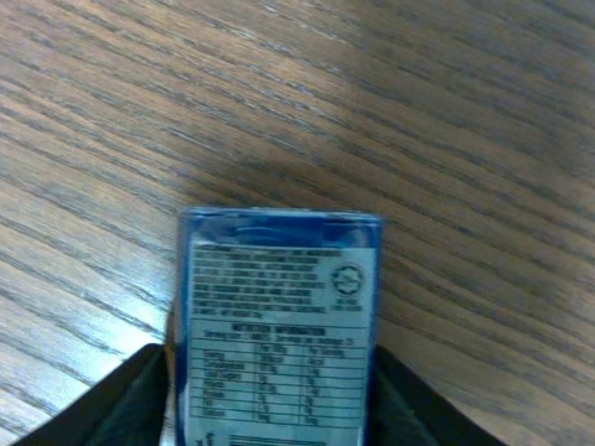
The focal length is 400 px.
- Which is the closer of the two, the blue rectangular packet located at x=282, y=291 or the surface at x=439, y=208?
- the blue rectangular packet located at x=282, y=291
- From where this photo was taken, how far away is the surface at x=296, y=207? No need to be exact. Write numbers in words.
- four inches
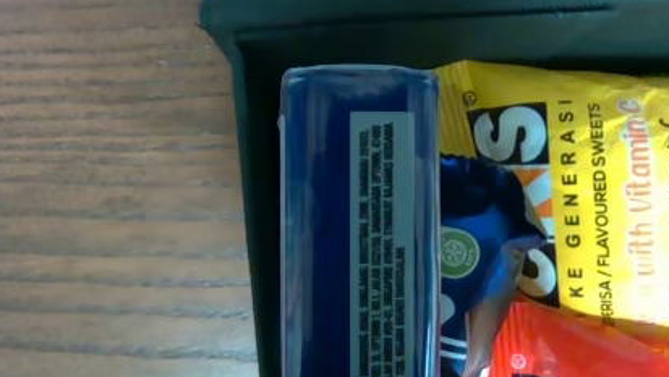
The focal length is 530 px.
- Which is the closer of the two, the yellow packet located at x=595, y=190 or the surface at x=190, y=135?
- the yellow packet located at x=595, y=190
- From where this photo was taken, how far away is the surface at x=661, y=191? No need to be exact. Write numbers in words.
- four inches
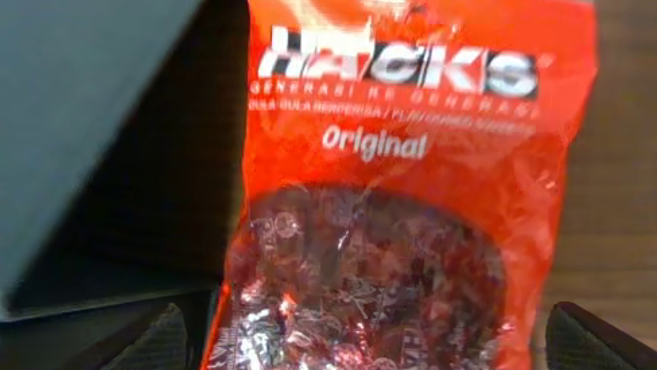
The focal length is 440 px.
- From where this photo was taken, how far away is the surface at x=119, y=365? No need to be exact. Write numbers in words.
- three inches
